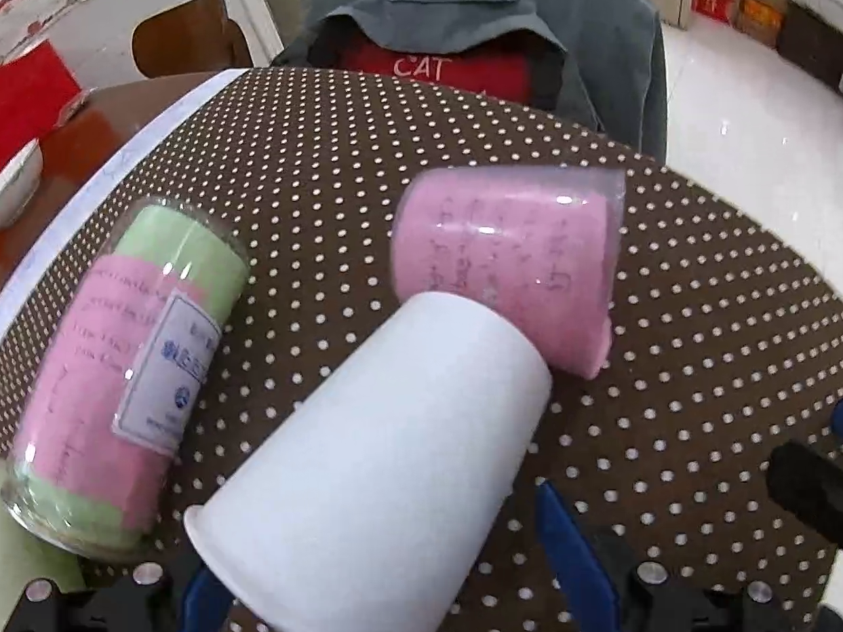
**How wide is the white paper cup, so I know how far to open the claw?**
5.3 cm

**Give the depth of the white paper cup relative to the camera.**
7.3 cm

